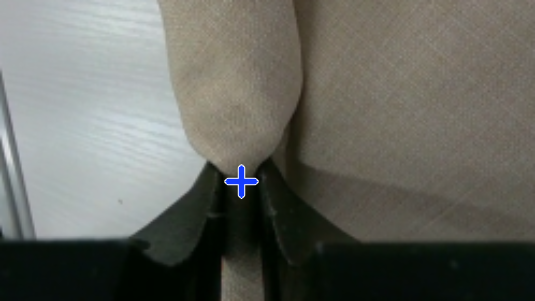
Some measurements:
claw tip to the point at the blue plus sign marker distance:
1.8cm
